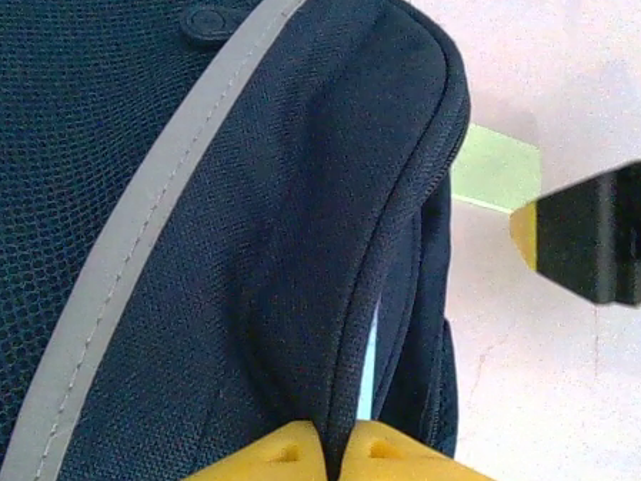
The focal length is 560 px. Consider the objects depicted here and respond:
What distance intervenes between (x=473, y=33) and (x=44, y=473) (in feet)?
1.190

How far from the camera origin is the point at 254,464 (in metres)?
0.077

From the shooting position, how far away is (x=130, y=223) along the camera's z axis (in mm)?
127

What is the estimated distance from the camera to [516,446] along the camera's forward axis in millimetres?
333

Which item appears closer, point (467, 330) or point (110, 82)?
point (110, 82)

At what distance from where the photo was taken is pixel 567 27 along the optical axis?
430 millimetres

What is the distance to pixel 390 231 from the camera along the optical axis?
0.107 m

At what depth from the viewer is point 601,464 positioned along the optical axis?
364 mm

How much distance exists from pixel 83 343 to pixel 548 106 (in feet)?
1.233

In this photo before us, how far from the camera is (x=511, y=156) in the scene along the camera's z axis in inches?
14.76

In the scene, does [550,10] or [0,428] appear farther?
[550,10]

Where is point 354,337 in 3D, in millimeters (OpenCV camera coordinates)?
(6, 17, 98)

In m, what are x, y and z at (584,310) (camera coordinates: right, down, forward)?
(0.182, 0.048, 0.383)

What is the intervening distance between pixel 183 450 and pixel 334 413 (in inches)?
1.88

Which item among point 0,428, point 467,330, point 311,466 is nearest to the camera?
point 311,466

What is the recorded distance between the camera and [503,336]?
34.4 cm

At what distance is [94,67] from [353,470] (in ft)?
0.433
